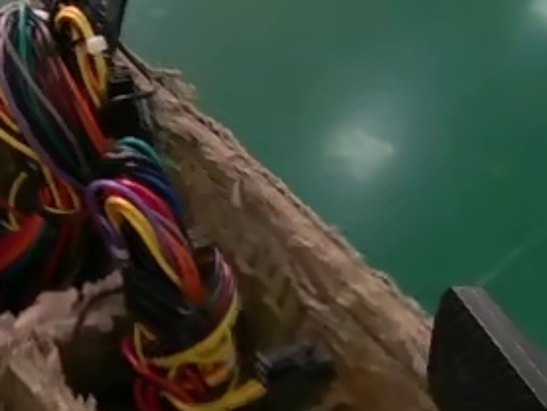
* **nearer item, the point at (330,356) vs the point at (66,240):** The point at (330,356).
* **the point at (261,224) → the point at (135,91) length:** 5 centimeters.
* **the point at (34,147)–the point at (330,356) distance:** 10 centimeters.
